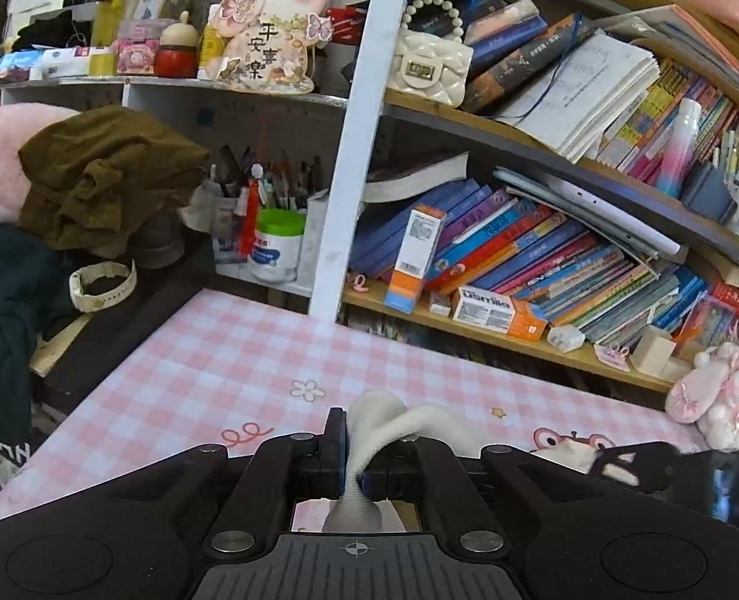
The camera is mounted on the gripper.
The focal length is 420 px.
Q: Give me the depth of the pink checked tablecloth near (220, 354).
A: 0.493 m
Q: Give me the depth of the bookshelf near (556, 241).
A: 0.613 m
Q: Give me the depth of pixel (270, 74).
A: 0.479 m
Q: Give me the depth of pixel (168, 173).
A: 0.510 m
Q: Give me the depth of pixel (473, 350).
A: 0.668 m
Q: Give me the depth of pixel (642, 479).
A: 0.271 m
